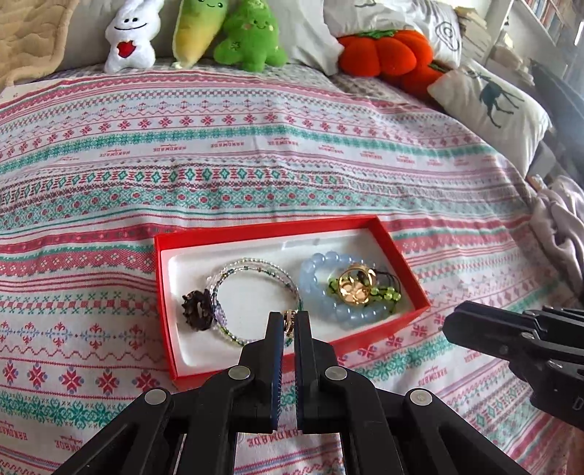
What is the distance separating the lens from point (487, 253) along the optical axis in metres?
0.31

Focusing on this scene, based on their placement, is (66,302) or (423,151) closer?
(66,302)

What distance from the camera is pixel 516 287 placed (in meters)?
0.29

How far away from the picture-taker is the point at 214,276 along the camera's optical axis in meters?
0.16

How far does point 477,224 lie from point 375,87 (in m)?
0.49

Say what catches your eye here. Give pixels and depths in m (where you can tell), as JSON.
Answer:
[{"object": "small gold ring", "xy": [289, 322]}, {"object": "open red box", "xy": [234, 233], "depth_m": 0.177}]

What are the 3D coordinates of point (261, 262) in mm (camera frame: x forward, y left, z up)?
(180, 21, -12)

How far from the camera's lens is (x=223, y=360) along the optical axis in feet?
0.45

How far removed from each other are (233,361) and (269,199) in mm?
163

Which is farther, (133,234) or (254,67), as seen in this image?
(254,67)

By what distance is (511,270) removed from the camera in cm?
30.7

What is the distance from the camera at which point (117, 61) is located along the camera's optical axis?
0.35m

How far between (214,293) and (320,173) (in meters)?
0.20

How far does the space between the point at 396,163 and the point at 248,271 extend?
317 millimetres

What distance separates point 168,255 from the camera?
0.16 m

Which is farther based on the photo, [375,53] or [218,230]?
[375,53]

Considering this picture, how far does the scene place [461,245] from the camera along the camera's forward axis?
0.30m

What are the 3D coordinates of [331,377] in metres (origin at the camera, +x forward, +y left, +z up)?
(0.074, -0.012, -0.041)
